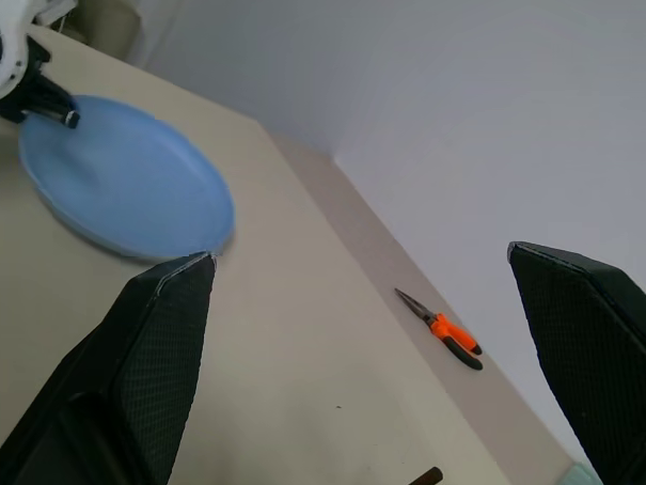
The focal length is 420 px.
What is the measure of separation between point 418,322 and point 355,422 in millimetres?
257

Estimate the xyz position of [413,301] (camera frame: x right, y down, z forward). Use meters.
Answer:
(0.131, 0.085, 0.611)

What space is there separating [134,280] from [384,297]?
1.724 ft

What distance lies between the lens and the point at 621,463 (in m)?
0.07

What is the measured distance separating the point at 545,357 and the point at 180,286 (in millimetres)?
75

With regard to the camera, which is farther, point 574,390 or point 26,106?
point 26,106

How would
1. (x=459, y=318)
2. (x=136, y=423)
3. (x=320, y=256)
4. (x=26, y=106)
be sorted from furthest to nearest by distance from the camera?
(x=459, y=318), (x=320, y=256), (x=26, y=106), (x=136, y=423)

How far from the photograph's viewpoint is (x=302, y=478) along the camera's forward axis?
28.6 centimetres

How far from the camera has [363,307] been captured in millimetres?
522

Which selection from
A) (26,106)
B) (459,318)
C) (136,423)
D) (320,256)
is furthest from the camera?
(459,318)

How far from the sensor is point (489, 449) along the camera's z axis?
1.513 feet

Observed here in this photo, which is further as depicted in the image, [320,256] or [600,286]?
[320,256]

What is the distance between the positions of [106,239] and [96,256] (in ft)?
0.05

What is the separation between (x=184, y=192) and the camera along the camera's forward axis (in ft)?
1.43

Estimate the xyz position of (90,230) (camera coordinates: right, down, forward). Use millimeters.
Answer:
(-175, -9, 314)

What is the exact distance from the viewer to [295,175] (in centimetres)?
71.3

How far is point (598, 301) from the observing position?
7.0 cm

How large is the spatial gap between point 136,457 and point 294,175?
2.175 ft

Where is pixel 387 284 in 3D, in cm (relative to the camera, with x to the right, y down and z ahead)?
(9.3, 6.1, 61.8)

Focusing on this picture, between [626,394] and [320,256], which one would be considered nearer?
[626,394]

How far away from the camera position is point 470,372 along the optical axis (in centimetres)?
57.7

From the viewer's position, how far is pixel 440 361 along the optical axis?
0.55 meters

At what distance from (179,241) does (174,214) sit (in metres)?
0.04
